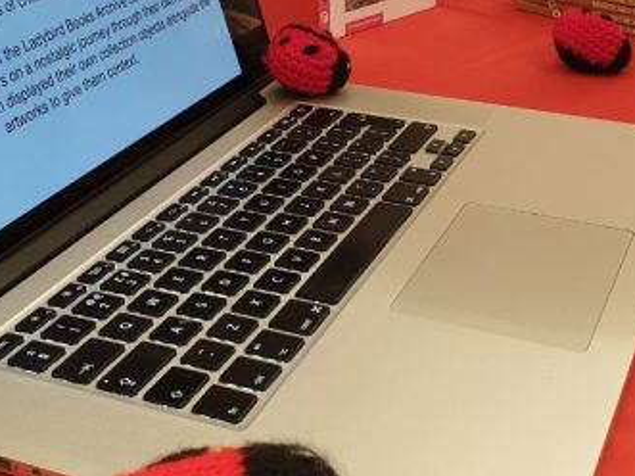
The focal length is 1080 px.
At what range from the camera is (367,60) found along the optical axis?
879 millimetres

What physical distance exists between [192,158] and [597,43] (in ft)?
1.14

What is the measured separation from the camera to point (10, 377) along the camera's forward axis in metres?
0.46

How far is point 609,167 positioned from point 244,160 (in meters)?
0.22

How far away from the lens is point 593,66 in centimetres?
82

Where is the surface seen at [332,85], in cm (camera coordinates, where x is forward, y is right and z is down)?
(74, 1, -11)

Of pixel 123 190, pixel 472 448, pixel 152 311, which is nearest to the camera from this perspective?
pixel 472 448

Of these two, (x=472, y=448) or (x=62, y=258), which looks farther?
(x=62, y=258)

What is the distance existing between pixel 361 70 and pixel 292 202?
0.28 meters

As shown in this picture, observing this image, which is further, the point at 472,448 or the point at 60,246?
the point at 60,246

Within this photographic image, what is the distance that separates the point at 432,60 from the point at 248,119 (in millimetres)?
222

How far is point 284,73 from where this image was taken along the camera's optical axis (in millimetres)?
733

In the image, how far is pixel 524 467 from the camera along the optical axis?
0.40m

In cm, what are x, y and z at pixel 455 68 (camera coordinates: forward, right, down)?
(86, 11, -14)

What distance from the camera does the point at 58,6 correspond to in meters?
0.59

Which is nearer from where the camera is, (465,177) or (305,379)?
(305,379)

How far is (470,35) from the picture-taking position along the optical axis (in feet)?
3.05

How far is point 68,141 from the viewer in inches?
23.0

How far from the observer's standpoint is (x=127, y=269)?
54cm

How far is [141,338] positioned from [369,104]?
0.32 m

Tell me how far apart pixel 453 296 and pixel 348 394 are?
0.30ft

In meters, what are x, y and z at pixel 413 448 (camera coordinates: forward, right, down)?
(0.41, 0.04, 0.08)

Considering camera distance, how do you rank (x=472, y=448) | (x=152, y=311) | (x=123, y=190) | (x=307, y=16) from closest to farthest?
1. (x=472, y=448)
2. (x=152, y=311)
3. (x=123, y=190)
4. (x=307, y=16)
